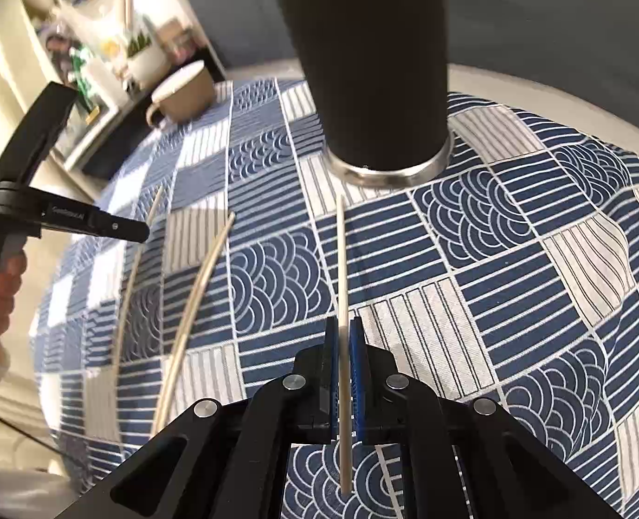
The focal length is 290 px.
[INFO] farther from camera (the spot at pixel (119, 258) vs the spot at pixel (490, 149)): The spot at pixel (119, 258).
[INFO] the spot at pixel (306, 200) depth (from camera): 22.5 centimetres.
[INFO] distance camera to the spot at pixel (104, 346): 22.2 centimetres.
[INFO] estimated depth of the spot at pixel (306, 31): 12.3 centimetres.
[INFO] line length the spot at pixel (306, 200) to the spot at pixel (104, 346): 25.2 centimetres.
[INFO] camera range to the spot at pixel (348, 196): 21.5 centimetres.
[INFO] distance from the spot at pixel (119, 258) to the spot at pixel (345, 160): 27.0 centimetres.
